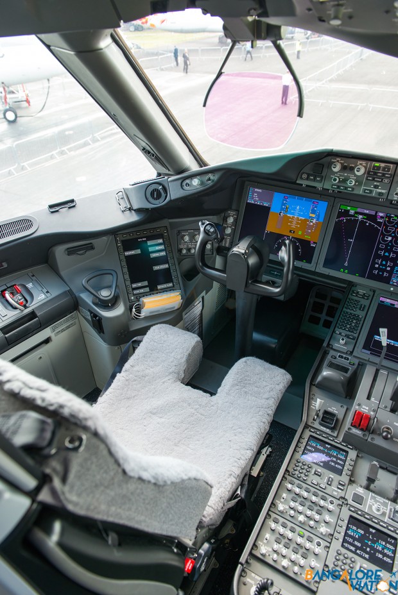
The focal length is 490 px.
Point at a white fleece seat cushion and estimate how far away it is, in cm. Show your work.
Position in the image: (192, 411)
Endpoints: (119, 374), (259, 444)
Apparent span = √((259 - 119)² + (444 - 374)²) = 157 px
Actual span ≈ 45.1 cm
Depth = focal length · actual span / apparent span = 490 · 45.1 / 157 = 140.8 cm
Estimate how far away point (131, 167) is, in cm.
210.8
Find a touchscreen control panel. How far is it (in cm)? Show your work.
Position in the image: (147, 262)
Endpoints: (140, 230), (153, 294)
Apparent span = √((153 - 140)² + (294 - 230)²) = 65 px
Actual span ≈ 26.1 cm
Depth = focal length · actual span / apparent span = 490 · 26.1 / 65 = 196.8 cm
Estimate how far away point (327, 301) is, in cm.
211.7
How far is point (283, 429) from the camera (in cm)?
192.2
